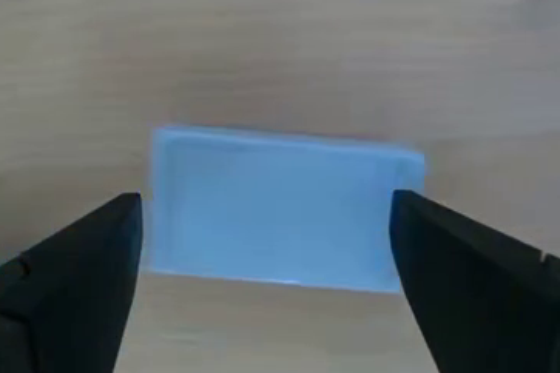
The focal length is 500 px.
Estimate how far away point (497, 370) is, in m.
0.072
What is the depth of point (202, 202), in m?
0.124
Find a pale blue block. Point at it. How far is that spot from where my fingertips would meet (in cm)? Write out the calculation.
Where the fingertips would meet: at (272, 214), depth ≈ 10.9 cm
Pale blue block: at (273, 201), depth ≈ 12.2 cm
Forward = object depth − fingertip depth = 12.2 − 10.9 = 1.3 cm
Right of the fingertips ≈ 0.2 cm
Down from the fingertips ≈ -0.1 cm
Distance = √(forward² + right² + down²) = √(1.3² + 0.2² + (-0.1)²) = 1.3 cm
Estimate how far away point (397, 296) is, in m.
0.135
